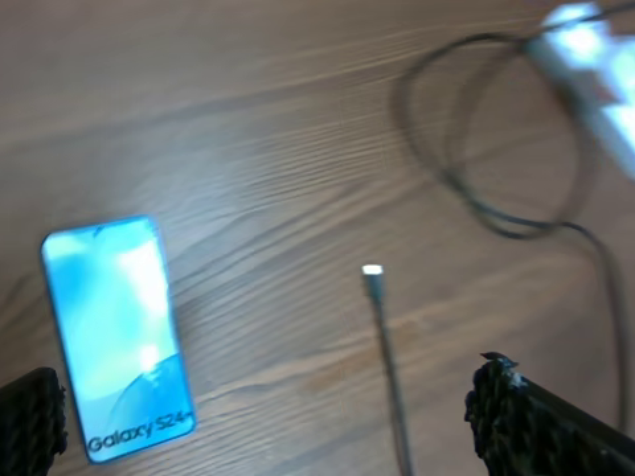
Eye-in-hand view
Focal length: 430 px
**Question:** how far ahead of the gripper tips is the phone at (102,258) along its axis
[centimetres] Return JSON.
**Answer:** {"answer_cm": 18.8}

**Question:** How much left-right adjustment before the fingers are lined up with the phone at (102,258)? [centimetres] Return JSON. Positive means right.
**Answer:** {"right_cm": -10.4}

